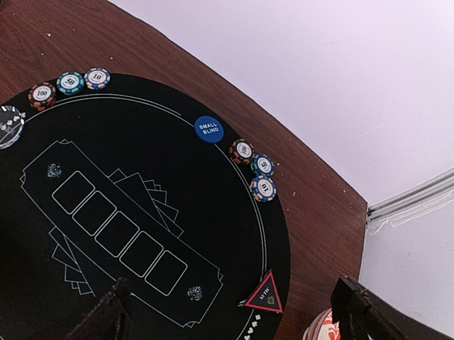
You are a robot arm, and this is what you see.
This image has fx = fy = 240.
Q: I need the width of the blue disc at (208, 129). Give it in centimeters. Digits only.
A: 4.6
